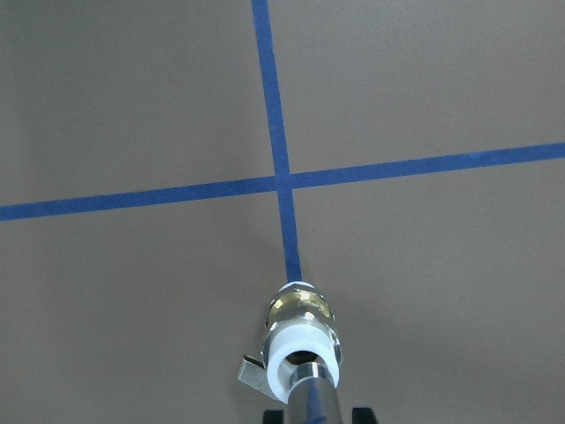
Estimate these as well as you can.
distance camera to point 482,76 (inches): 10.3
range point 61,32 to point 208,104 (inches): 4.2
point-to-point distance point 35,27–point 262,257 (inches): 8.3
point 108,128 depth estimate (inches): 10.6
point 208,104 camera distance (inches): 10.5
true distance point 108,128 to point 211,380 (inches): 7.4
